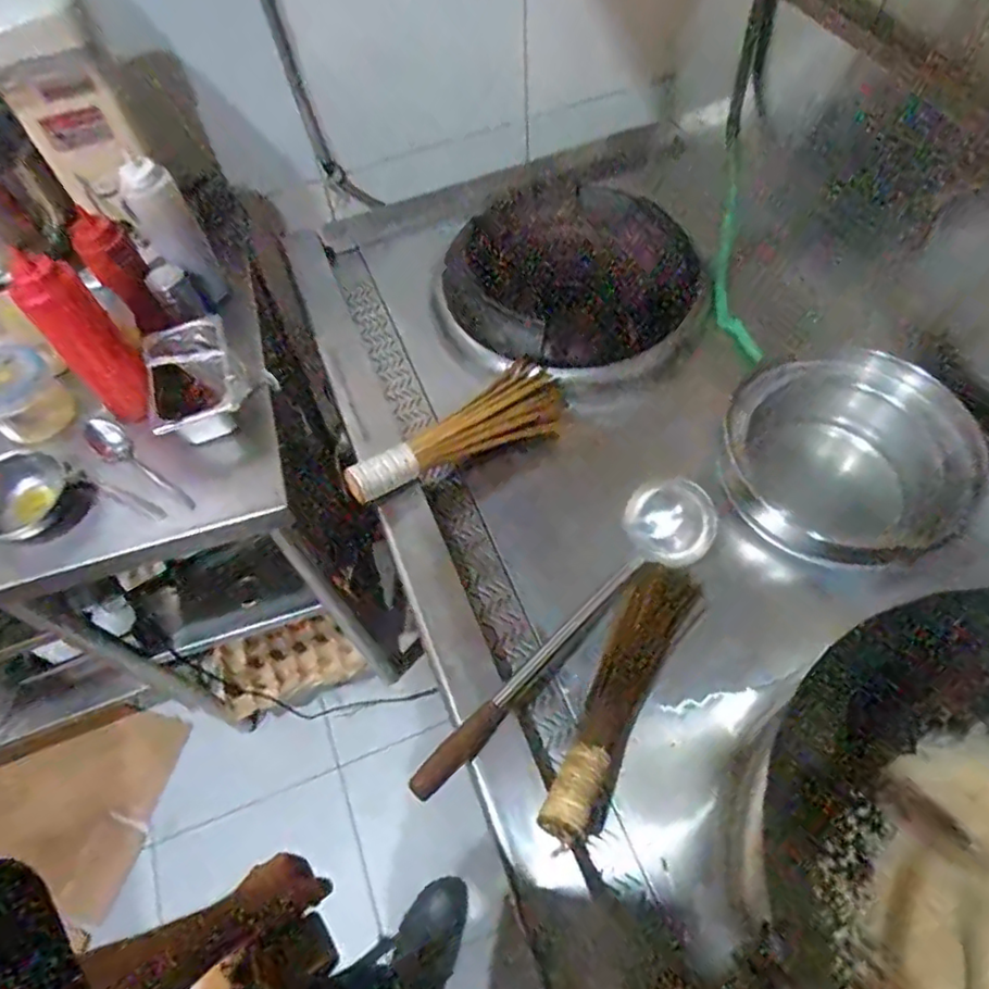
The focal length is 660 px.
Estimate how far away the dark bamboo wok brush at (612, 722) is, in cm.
71.7
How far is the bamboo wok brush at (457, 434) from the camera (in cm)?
88.1
